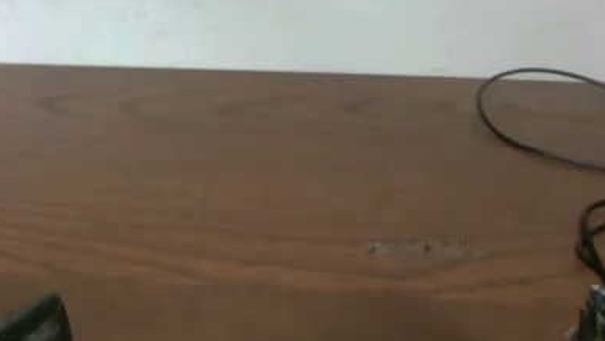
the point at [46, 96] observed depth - 56.7 centimetres
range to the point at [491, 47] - 58.2 centimetres
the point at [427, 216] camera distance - 38.2 centimetres
